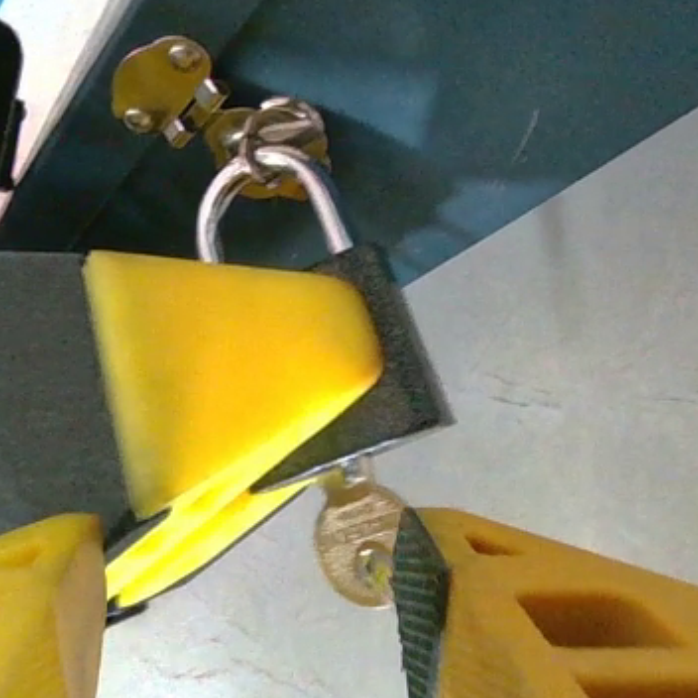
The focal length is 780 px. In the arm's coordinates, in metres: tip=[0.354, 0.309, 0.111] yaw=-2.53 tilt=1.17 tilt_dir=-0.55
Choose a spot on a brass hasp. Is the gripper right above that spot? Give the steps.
Brass hasp: pixel (161, 90)
Where the gripper would land: (592, 622)
Error right in the picture ≈ -0.006 m
Error up in the picture ≈ 0.070 m
Picture right, in the arm's axes = (cos(yaw), sin(yaw)) = (cos(-2.53), sin(-2.53)) = (-0.819, -0.574)
Picture up, in the arm's axes = (-sin(yaw), cos(yaw)) = (0.574, -0.819)
Move = error right × picture right + error up × picture up = -0.006 × (-0.819, -0.574) + 0.070 × (0.574, -0.819) = (0.045, -0.054) m
Goal = tip + move = (0.354, 0.309) + (0.045, -0.054) = (0.399, 0.255) m
Distance to move = √(0.045² + (-0.054)²) = 0.070 m
Lined up (within 0.02 m)? 0.070 ≥ 0.02, so no
